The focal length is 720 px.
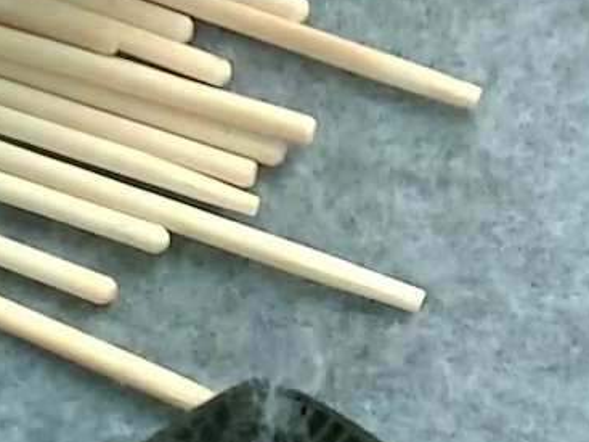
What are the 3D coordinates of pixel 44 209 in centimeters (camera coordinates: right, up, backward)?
(-4.9, 0.2, -14.3)

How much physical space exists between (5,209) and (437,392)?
0.093 meters

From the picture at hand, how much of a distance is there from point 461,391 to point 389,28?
7.4 cm

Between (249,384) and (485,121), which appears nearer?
(249,384)

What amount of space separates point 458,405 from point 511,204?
4.0cm

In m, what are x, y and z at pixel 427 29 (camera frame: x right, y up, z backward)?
(0.027, 0.039, -0.149)

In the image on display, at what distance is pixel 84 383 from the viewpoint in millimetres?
140

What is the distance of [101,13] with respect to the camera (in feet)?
0.499

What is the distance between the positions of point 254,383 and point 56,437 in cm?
4.4

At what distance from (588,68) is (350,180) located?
5.2 centimetres

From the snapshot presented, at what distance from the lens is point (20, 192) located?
14.4 cm

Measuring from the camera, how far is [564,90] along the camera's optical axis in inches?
5.68

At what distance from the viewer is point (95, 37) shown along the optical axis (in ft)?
0.492

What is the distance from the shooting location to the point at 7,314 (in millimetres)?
141

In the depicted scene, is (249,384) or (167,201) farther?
(167,201)

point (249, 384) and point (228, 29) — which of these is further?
point (228, 29)

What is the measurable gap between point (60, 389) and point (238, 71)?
0.237ft

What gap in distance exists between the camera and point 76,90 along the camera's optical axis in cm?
14.9

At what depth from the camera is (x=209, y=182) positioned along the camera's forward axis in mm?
142

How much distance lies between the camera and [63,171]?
0.145 metres

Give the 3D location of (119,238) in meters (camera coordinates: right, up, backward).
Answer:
(-0.034, -0.003, -0.141)
